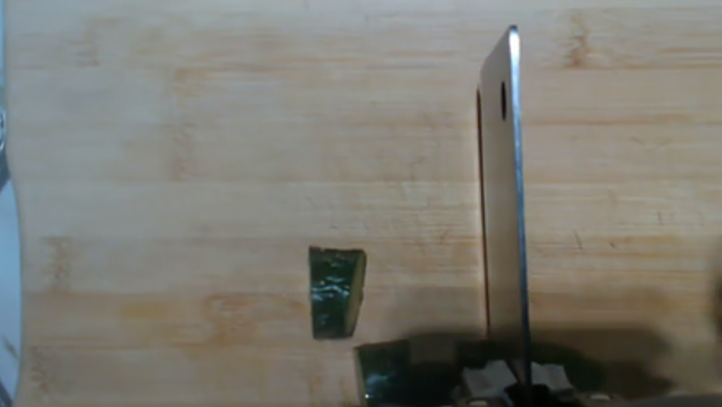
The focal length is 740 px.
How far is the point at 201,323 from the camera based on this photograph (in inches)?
10.55

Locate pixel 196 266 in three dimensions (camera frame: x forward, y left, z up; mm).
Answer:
(268, 58, -22)

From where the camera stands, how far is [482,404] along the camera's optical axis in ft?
0.482

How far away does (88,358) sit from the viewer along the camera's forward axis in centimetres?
27.0

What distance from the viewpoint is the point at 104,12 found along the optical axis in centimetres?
26.8

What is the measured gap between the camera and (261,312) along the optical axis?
0.267 meters

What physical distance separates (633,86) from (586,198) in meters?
0.042

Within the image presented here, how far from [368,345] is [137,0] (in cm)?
14.6

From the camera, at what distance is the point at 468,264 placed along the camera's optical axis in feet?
0.865

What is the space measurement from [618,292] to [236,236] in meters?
0.137

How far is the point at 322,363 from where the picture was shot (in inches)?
10.48

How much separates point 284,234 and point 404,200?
0.045 metres

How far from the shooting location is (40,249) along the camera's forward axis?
271 millimetres

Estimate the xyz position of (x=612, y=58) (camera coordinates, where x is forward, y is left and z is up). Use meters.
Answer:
(0.260, -0.088, 0.051)

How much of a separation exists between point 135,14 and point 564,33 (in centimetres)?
15.1

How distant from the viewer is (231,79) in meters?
0.267

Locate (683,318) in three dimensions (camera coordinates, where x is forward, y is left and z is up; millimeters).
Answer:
(260, -114, -41)

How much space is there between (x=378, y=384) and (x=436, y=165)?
0.258ft
